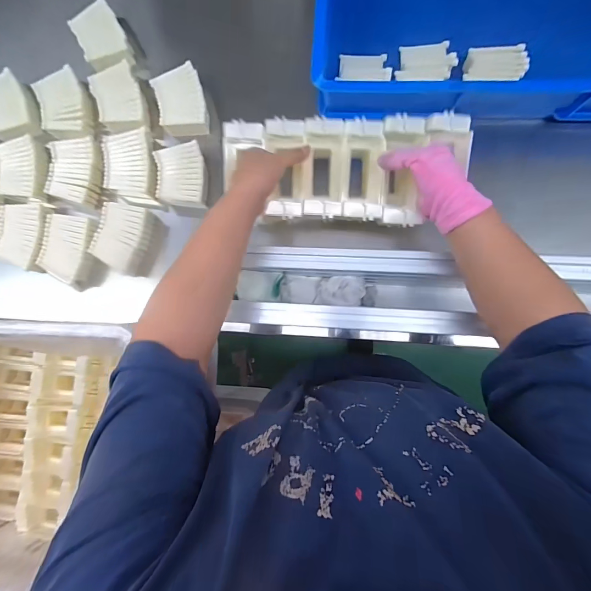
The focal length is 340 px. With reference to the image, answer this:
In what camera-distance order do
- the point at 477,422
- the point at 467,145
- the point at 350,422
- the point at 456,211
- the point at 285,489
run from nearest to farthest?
the point at 285,489, the point at 477,422, the point at 350,422, the point at 456,211, the point at 467,145

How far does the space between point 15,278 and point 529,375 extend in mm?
1568

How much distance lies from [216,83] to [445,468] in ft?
7.771

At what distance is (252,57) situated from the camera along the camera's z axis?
6.726ft

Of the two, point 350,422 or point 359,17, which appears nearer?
point 350,422

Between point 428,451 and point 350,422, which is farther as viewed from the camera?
point 350,422

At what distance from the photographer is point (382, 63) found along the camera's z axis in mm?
570

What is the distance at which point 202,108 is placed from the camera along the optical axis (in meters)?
0.574

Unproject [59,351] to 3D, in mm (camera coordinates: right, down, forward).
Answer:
(-423, 100, 603)

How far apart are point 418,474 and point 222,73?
2380mm

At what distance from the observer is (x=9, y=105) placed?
0.617 meters

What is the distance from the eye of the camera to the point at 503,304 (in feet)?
1.109

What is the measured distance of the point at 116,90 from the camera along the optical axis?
592mm

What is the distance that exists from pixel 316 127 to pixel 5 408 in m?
0.766

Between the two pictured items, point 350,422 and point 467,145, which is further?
point 467,145

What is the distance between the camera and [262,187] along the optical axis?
0.378m

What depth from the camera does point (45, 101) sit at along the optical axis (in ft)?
2.007

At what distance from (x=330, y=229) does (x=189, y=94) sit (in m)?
0.373

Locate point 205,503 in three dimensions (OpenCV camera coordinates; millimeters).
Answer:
(-58, 134, 217)

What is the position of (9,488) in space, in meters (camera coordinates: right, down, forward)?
(-0.550, 0.371, 0.647)

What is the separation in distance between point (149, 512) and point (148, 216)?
49.0 cm

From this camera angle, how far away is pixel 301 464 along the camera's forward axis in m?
0.240

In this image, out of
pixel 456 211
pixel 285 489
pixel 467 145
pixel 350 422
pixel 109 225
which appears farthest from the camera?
pixel 109 225
